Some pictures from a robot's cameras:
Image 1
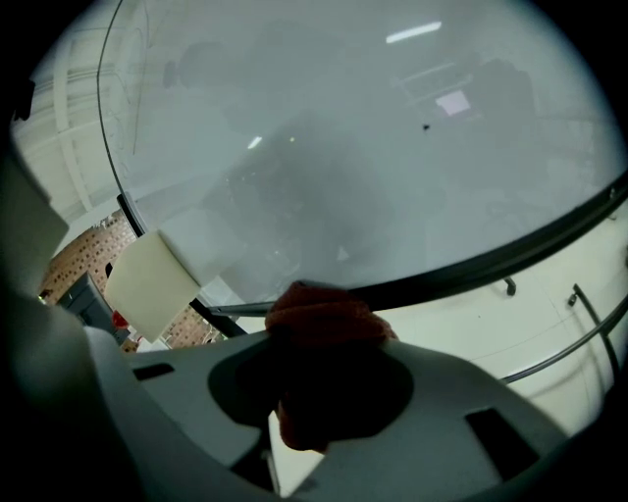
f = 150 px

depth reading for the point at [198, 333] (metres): 1.59
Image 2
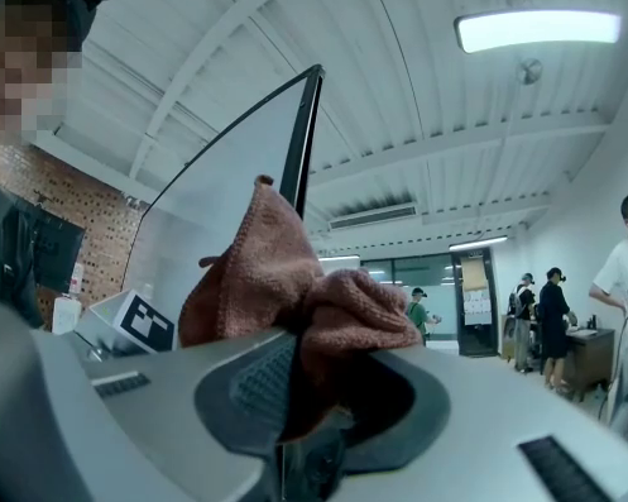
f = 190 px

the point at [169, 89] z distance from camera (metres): 0.97
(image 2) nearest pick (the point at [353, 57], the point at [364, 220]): point at [353, 57]
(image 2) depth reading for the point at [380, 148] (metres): 1.68
